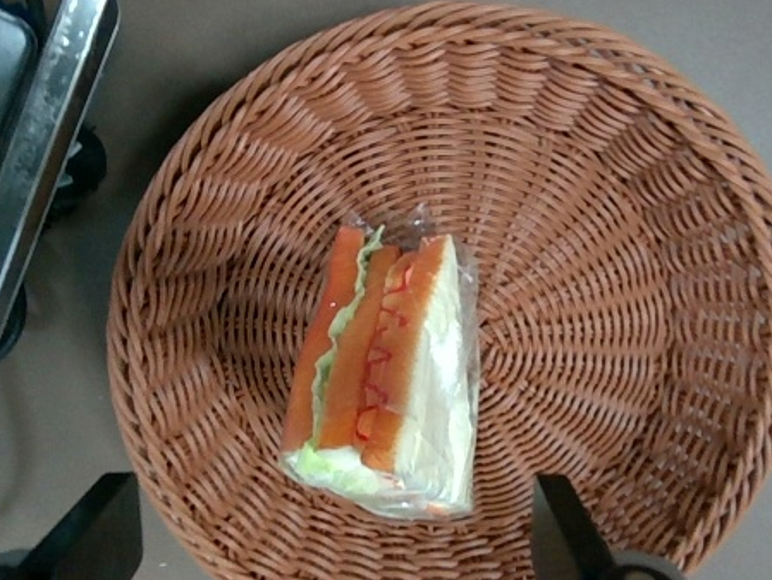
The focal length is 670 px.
Operator: Measured against the basket at pixel x=645, y=298, does the sandwich at pixel x=384, y=374 sit left or right in the frame?
Robot: left
Operator: Considering only vertical motion in the image, which direction moves the gripper away from the basket at pixel x=645, y=298?
Robot: down
Operator: Can you tell me whether moving the gripper 4 in forward would bring its fingertips beyond the sandwich at pixel x=384, y=374? Write 1 for yes and 0 for no.
Robot: 1
